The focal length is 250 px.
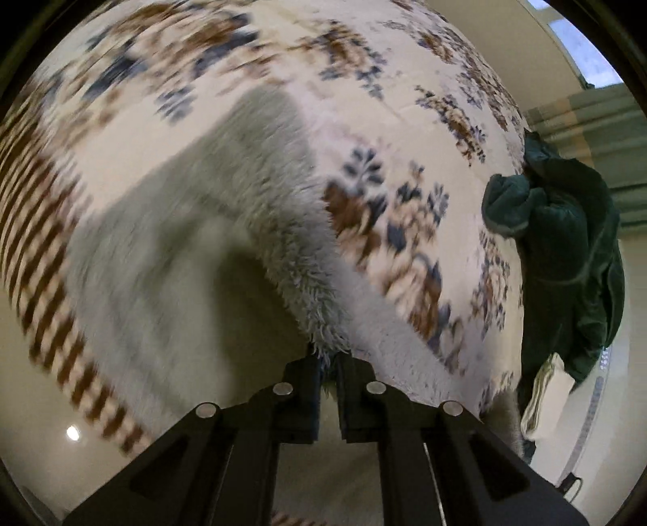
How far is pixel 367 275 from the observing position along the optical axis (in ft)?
1.15

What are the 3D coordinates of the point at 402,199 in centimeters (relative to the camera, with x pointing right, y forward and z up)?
(12.9, 38.5, 12.1)

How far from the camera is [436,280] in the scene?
0.41m

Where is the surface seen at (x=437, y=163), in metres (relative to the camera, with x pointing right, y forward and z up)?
(0.229, 0.432, 0.222)

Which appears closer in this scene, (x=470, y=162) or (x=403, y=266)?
(x=403, y=266)

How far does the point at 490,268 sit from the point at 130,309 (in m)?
0.69

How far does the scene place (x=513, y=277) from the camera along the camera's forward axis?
1.847 ft

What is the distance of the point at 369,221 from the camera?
35.4 centimetres

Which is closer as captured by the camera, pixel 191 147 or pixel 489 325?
pixel 191 147

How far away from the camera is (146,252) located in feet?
0.74

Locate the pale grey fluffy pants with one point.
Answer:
(193, 227)

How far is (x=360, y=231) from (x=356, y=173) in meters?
0.09

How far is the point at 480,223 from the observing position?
0.49m

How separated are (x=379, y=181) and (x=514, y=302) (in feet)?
1.84

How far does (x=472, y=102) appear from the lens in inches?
20.91

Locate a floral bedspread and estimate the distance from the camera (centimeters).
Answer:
[404,121], 39.7 centimeters

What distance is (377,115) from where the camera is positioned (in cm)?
36.9

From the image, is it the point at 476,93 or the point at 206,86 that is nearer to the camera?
the point at 206,86

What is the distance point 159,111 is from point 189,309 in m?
0.27
